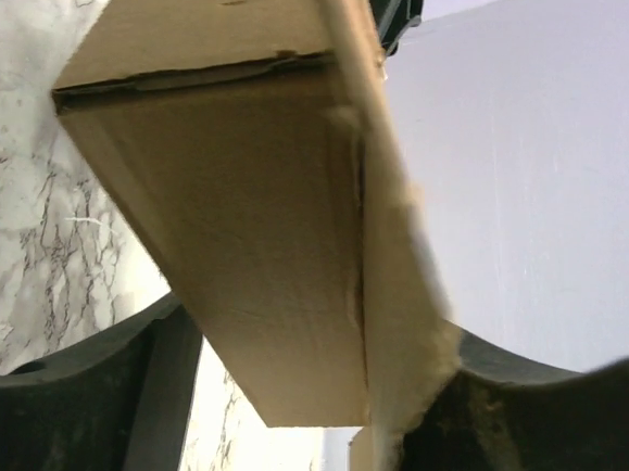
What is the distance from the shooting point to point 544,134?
24.93 inches

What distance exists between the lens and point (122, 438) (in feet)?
0.241

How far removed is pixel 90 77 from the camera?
6.4 centimetres

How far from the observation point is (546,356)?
0.528 meters

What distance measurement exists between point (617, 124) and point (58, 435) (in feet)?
2.401

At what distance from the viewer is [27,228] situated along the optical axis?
0.767ft

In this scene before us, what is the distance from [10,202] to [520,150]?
63.6 centimetres

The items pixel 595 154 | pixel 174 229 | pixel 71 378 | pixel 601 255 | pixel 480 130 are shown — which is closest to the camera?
pixel 71 378

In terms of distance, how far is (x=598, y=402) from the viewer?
0.038m

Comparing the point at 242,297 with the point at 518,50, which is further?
the point at 518,50

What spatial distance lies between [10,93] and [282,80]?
0.786 feet

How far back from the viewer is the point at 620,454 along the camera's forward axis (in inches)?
1.40

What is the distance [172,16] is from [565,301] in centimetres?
59.2

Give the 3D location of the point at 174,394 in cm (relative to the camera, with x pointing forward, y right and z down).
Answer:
(10.2, -3.4, 3.8)

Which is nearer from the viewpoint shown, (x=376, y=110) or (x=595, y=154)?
(x=376, y=110)

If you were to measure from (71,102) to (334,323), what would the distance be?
7.7 centimetres

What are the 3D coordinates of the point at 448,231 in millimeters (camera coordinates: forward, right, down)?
(634, 197, -6)

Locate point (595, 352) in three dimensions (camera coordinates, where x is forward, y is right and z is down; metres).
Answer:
(0.510, 0.334, 0.138)

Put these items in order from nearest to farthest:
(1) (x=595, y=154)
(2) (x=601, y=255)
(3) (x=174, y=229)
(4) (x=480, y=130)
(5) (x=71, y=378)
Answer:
1. (5) (x=71, y=378)
2. (3) (x=174, y=229)
3. (2) (x=601, y=255)
4. (1) (x=595, y=154)
5. (4) (x=480, y=130)

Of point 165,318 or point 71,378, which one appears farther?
point 165,318

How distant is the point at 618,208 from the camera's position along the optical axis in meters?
0.558

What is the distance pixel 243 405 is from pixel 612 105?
0.635 m

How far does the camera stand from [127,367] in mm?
77
